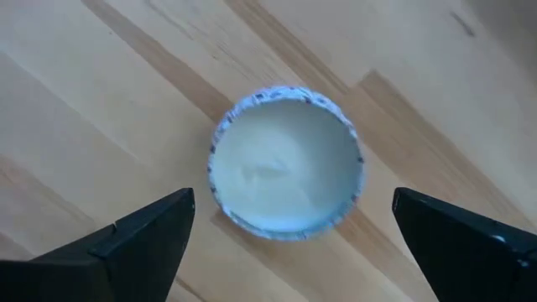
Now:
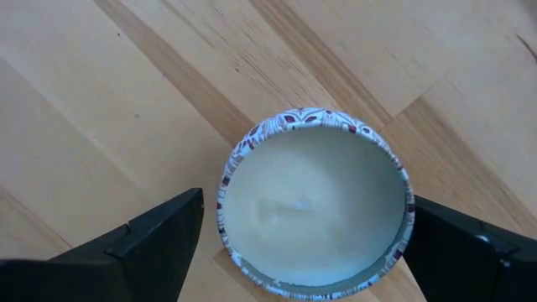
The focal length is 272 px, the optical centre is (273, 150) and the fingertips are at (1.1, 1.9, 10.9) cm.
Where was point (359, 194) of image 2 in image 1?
[320, 153]
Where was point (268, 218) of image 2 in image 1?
[252, 179]
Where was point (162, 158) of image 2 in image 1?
[158, 137]
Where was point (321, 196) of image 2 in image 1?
[292, 158]
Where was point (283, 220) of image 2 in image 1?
[264, 180]
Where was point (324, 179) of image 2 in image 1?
[290, 142]
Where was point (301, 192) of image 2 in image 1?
[275, 156]
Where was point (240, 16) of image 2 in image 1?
[215, 12]
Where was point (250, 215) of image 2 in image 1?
[237, 177]
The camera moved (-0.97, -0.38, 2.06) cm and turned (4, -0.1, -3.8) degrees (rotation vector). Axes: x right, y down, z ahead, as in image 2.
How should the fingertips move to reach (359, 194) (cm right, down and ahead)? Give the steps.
In image 1: (320, 153)
Lens distortion: small
Without the rotation = (320, 153) rotated by (-4, 0.1, 3.8) degrees = (320, 175)
Disparity in x = 320 - 359 = -39 px
Pixels from centre = 320 - 273 = 47 px
Depth = (focal length * move right - pixels from centre * move ahead) / disparity = (272 * (-0.97) - 47 * 2.06) / (-39) = (-263.84 - 96.82) / (-39) = -360.66 / (-39) = 9.2 cm
Right of the camera = (x - centre x) * depth / focal length = (359 - 273) * 9.2 / 272 = 2.9 cm
Down from the camera = (y - centre y) * depth / focal length = (194 - 150) * 9.2 / 272 = 1.5 cm
From the fingertips = (right, down, depth) - fingertips = (2.9, 1.5, 9.2) - (1.1, 1.9, 10.9) = (1.8, -0.4, -1.7) cm
Would closing now pinch that exact spot? yes
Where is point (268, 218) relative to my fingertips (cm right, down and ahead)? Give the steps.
In image 1: (252, 179)
Lens distortion: small
Without the rotation = (252, 179) rotated by (-4, 0.1, 3.8) degrees = (250, 197)
Disparity in y = 197 - 218 = -21 px
Pixels from centre = 197 - 150 = 47 px
Depth = (focal length * move down - pixels from centre * move ahead) / disparity = (272 * (-0.38) - 47 * 2.06) / (-21) = (-103.36 - 96.82) / (-21) = -200.18 / (-21) = 9.5 cm
Right of the camera = (x - centre x) * depth / focal length = (268 - 273) * 9.5 / 272 = -0.2 cm
Down from the camera = (y - centre y) * depth / focal length = (218 - 150) * 9.5 / 272 = 2.4 cm
From the fingertips = (right, down, depth) - fingertips = (-0.2, 2.4, 9.5) - (1.1, 1.9, 10.9) = (-1.3, 0.5, -1.4) cm
Would closing now pinch that exact spot? yes
